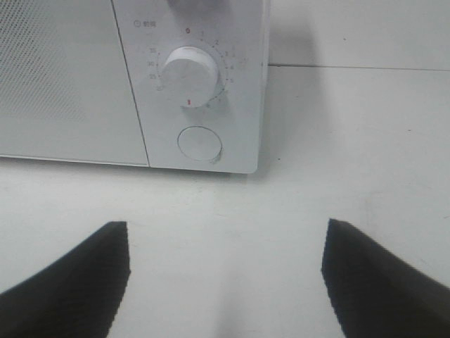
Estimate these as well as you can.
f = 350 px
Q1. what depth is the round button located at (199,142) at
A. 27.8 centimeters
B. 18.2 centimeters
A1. A

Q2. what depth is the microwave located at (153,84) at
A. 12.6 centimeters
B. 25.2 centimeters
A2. B

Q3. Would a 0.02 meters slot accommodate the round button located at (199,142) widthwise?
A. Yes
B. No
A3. B

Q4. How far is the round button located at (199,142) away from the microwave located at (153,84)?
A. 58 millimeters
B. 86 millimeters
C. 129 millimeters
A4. A

